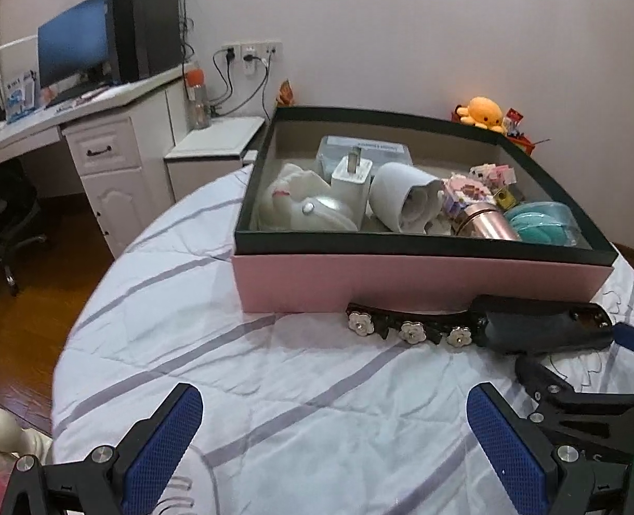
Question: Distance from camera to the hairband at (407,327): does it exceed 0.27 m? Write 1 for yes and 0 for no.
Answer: 0

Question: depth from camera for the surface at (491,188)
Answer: Approximately 0.280 m.

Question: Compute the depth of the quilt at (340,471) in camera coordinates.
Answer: Approximately 0.120 m.

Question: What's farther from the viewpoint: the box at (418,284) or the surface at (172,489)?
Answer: The box at (418,284).

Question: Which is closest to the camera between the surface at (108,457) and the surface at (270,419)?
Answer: The surface at (108,457).

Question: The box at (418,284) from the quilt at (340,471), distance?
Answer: Approximately 0.109 m.

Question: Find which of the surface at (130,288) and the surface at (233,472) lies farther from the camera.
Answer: The surface at (130,288).

